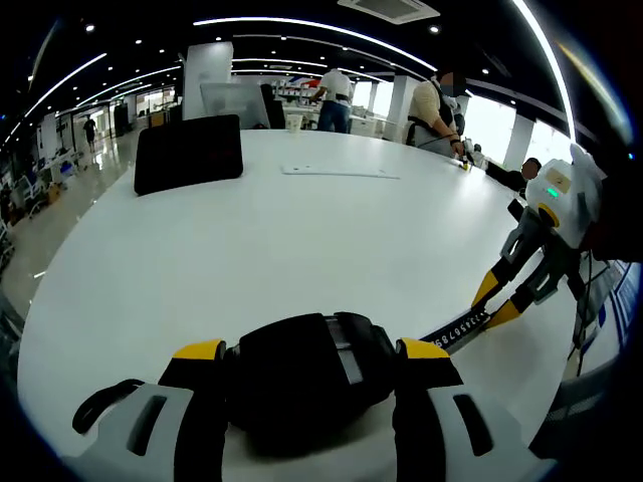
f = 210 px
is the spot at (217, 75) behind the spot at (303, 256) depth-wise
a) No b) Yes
b)
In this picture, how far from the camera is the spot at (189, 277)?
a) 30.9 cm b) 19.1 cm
b)
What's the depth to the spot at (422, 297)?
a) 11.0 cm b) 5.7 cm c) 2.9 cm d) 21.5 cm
d)
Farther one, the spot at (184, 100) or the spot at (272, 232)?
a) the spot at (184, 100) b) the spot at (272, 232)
a)
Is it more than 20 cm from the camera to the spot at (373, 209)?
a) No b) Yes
b)
